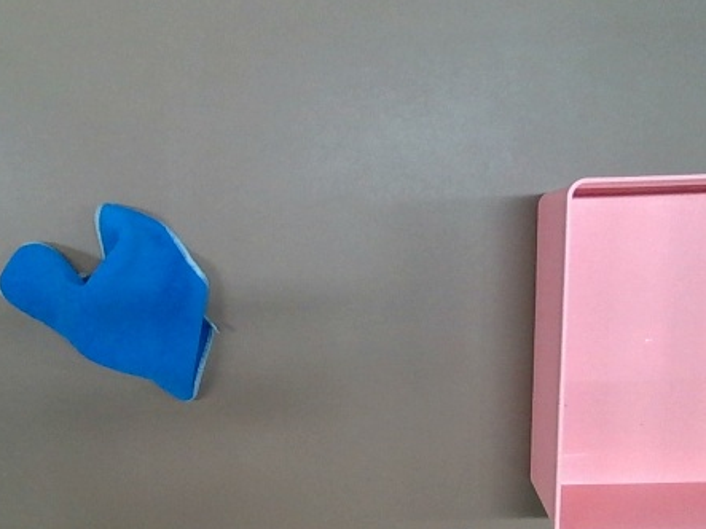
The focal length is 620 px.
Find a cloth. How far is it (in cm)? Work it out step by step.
Position in the image: (118, 319)
Edge pixels: (83, 355), (171, 231)
Apparent span = sqrt((171 - 83)**2 + (355 - 231)**2) = 152 px
Actual span ~ 15.1 cm
Distance = focal length * actual span / apparent span = 620 * 15.1 / 152 = 61.6 cm
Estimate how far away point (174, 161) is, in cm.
60.2
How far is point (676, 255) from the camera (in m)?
0.595
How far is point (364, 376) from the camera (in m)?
0.632
